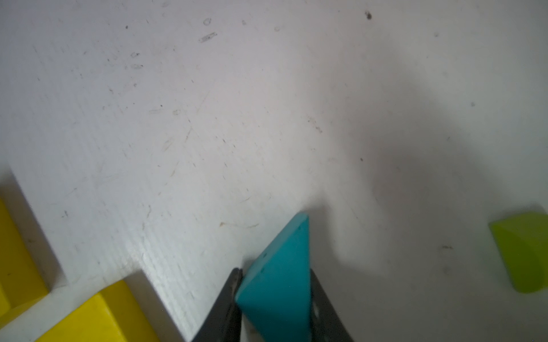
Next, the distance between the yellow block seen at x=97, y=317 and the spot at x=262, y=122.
0.112 m
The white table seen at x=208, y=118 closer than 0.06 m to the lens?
no
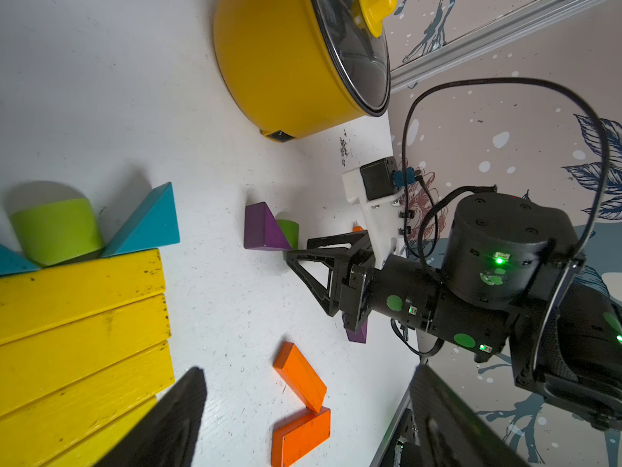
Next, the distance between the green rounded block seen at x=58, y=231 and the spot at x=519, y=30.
0.850 m
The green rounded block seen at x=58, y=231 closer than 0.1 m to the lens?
no
